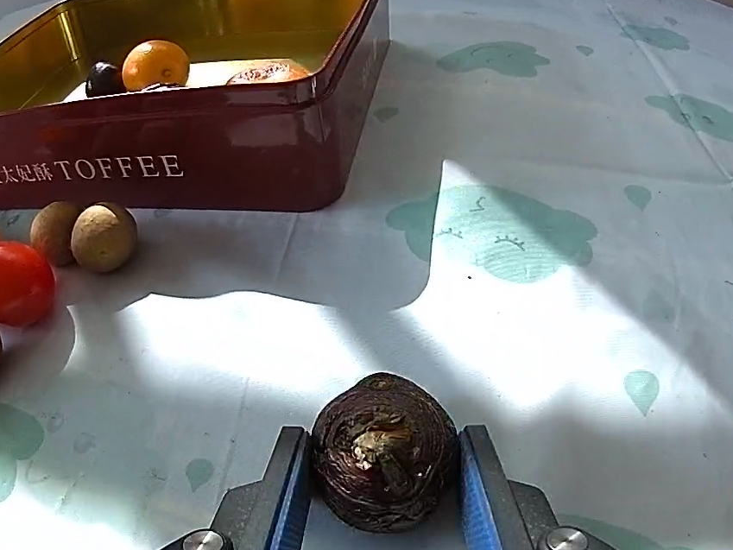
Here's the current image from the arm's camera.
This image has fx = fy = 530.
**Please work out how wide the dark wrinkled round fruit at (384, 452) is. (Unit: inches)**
roughly 1.3 inches

